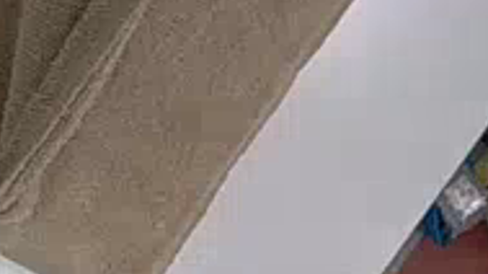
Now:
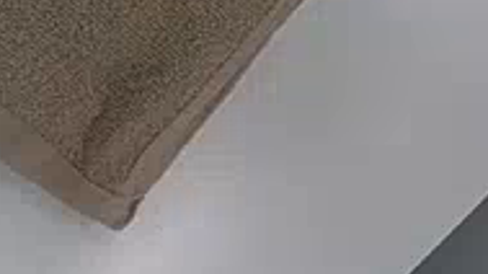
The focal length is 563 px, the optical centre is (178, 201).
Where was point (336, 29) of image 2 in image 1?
[328, 146]
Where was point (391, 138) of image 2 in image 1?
[355, 208]
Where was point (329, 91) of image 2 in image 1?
[323, 183]
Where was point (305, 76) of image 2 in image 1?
[311, 175]
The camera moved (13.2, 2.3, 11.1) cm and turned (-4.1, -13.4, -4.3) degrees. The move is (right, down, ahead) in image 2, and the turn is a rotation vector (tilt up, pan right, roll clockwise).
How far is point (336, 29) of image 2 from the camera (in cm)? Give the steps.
In image 1: (328, 146)
Lens distortion: small
With the camera's turn undone = (328, 146) rotated by (4.1, 13.4, 4.3) degrees = (490, 115)
Disparity in x = 490 - 336 = 154 px
Pixels from centre = 490 - 178 = 312 px
Depth = (focal length · move right - pixels from centre · move ahead) / disparity = (563 · 13.2 - 312 · 11.1) / 154 = (7431.6 - 3463.2) / 154 = 3968.4 / 154 = 25.8 cm
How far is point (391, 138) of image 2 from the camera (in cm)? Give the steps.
In image 1: (355, 208)
Lens distortion: small
With the camera's turn undone = (355, 208) rotated by (4.1, 13.4, 4.3) degrees = (515, 186)
Disparity in x = 515 - 391 = 124 px
Pixels from centre = 515 - 178 = 337 px
Depth = (focal length · move right - pixels from centre · move ahead) / disparity = (563 · 13.2 - 337 · 11.1) / 124 = (7431.6 - 3740.7) / 124 = 3690.9 / 124 = 29.8 cm
